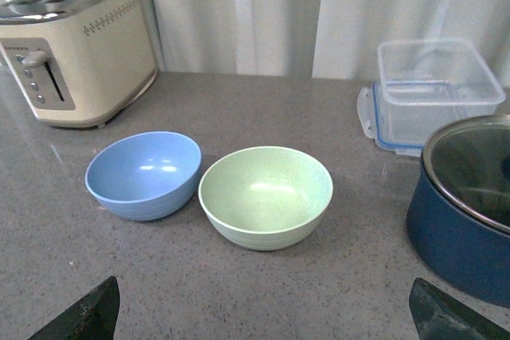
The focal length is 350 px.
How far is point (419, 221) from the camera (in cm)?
32.4
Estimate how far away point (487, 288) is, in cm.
28.4
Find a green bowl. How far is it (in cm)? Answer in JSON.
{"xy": [265, 196], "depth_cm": 40.6}
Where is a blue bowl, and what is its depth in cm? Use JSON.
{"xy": [143, 177], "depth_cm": 44.5}
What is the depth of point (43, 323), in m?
0.320
